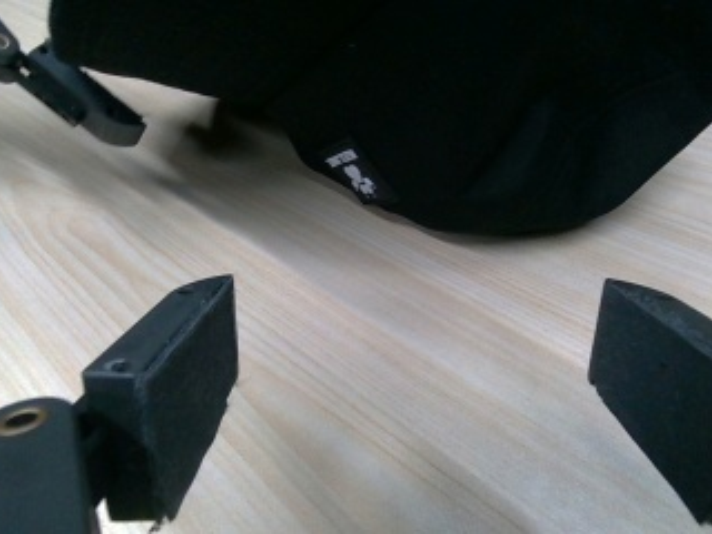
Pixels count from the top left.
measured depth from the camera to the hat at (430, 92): 6.1in.
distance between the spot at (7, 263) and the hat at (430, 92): 7.2in.
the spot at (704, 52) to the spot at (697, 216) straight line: 2.8in.
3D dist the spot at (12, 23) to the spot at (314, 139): 14.7in.
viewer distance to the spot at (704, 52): 5.7in.
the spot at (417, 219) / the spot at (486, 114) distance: 2.0in.
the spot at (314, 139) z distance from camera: 7.3in.
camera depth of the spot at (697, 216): 7.4in.
